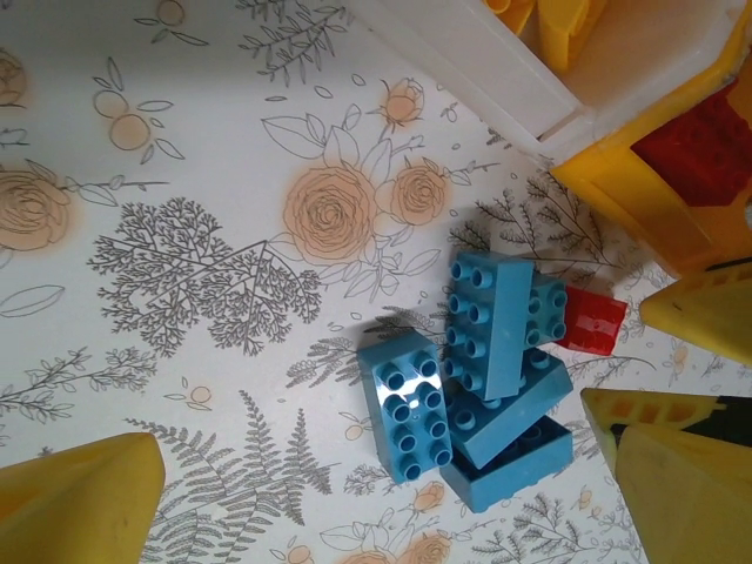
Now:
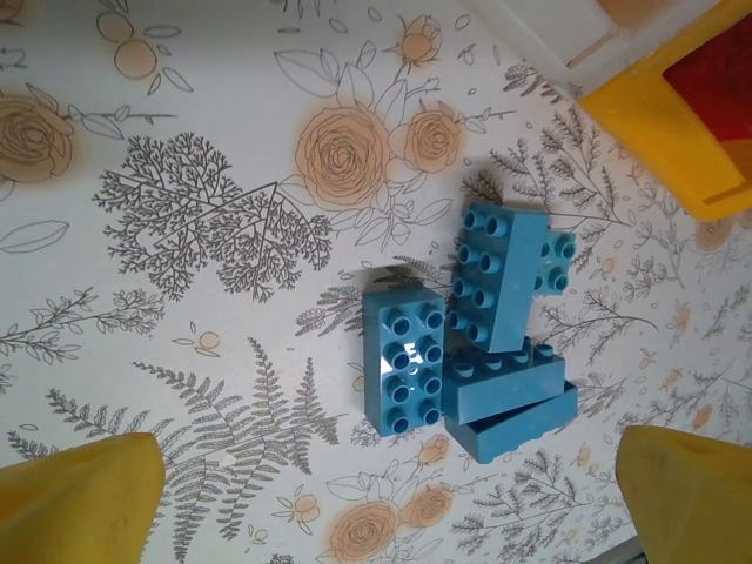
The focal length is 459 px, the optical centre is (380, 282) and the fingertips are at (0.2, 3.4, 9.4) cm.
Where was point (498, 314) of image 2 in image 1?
[491, 362]
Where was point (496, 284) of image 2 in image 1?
[487, 334]
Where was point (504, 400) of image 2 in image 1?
[502, 445]
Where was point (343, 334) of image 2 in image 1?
[334, 384]
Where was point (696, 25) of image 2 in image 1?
[656, 107]
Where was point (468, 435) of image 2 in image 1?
[462, 483]
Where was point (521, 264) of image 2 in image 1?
[509, 313]
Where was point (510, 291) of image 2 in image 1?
[501, 340]
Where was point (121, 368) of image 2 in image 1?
[113, 424]
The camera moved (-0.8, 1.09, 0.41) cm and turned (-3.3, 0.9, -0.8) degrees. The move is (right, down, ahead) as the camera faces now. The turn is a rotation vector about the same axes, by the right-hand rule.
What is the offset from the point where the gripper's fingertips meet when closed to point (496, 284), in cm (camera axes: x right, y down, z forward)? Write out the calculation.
In image 1: (487, 334)
Lens distortion: small
With the camera's turn undone = (487, 334) rotated by (3.3, -0.9, 0.8) degrees = (478, 309)
Disparity in y = 309 - 284 = 25 px
Pixels from centre = 309 - 282 = 27 px
Depth = (focal length × move down - pixels from centre × move ahead) / disparity = (459 × 1.09 - 27 × 0.41) / 25 = (500.31 - 11.07) / 25 = 489.24 / 25 = 19.6 cm
Right of the camera = (x - centre x) × depth / focal length = (496 - 380) × 19.6 / 459 = 5.0 cm
Down from the camera = (y - centre y) × depth / focal length = (284 - 282) × 19.6 / 459 = 0.1 cm
Offset = (right, down, depth) - fingertips = (5.0, 0.1, 19.6) - (0.2, 3.4, 9.4) = (4.8, -3.3, 10.2) cm
Would closing now pinch that exact spot? no
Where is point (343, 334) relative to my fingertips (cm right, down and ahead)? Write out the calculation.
In image 1: (334, 384)
Lens distortion: small
With the camera's turn undone = (334, 384) rotated by (3.3, -0.9, 0.8) degrees = (326, 356)
Disparity in y = 356 - 334 = 22 px
Pixels from centre = 356 - 282 = 74 px
Depth = (focal length × move down - pixels from centre × move ahead) / disparity = (459 × 1.09 - 74 × 0.41) / 22 = (500.31 - 30.34) / 22 = 469.97 / 22 = 21.4 cm
Right of the camera = (x - centre x) × depth / focal length = (343 - 380) × 21.4 / 459 = -1.7 cm
Down from the camera = (y - centre y) × depth / focal length = (334 - 282) × 21.4 / 459 = 2.4 cm
Offset = (right, down, depth) - fingertips = (-1.7, 2.4, 21.4) - (0.2, 3.4, 9.4) = (-1.9, -1.0, 12.0) cm
Would closing now pinch that exact spot? no
